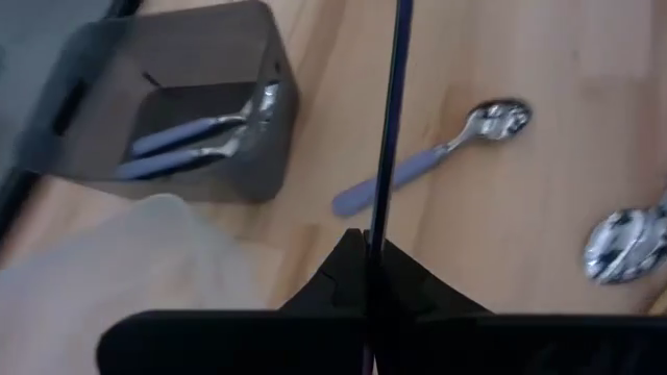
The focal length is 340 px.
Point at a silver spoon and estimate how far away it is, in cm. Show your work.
Location: (626, 246)
Edge pixels: (618, 211), (641, 275)
Span in the image = sqrt((641 - 618)^2 + (275 - 211)^2) = 68 px
Real span ≈ 4.0 cm
Distance from the camera = focal length * real span / span in the image = 340 * 4.0 / 68 = 20.0 cm
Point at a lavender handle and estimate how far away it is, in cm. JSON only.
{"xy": [149, 144], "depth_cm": 31.6}
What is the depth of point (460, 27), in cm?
29.3
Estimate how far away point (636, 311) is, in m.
0.194
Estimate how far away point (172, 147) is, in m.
0.315
